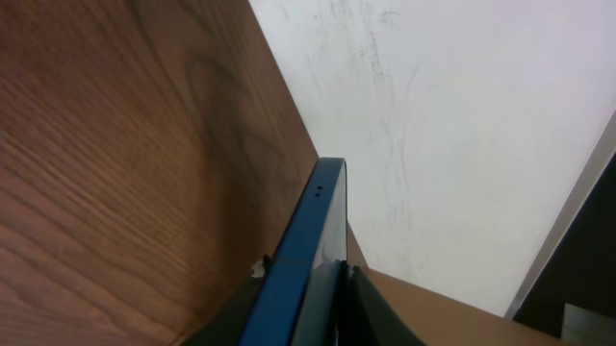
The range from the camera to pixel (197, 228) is 0.37 meters.
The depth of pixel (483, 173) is 0.40 meters.
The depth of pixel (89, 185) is 0.26 meters.
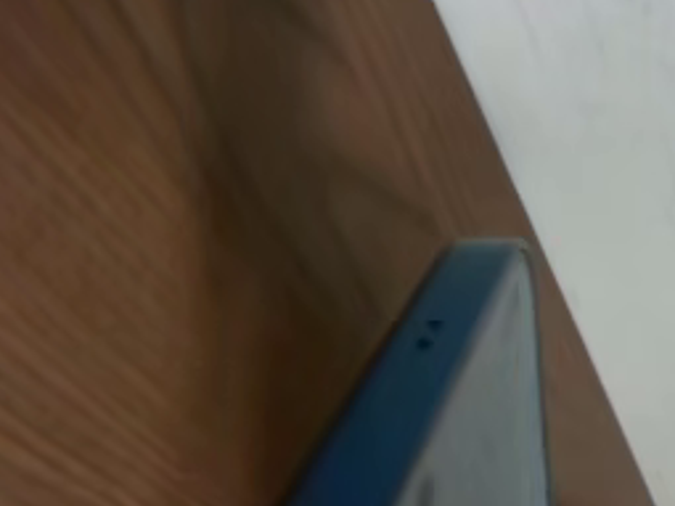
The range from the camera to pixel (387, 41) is 0.41 meters.
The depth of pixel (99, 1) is 0.32 meters.
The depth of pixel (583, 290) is 0.57 meters.
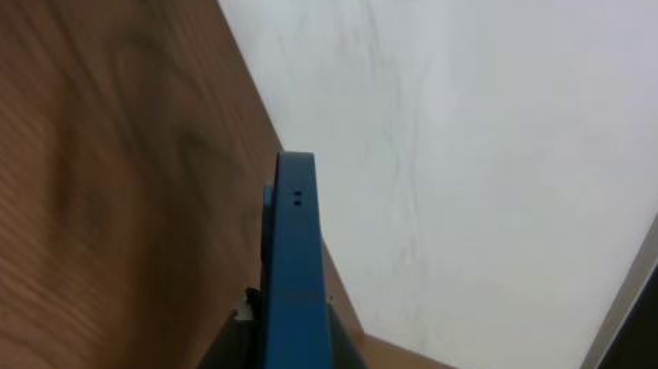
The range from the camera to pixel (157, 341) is 0.42 meters.
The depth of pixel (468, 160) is 0.42 meters.
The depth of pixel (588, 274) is 0.47 meters.
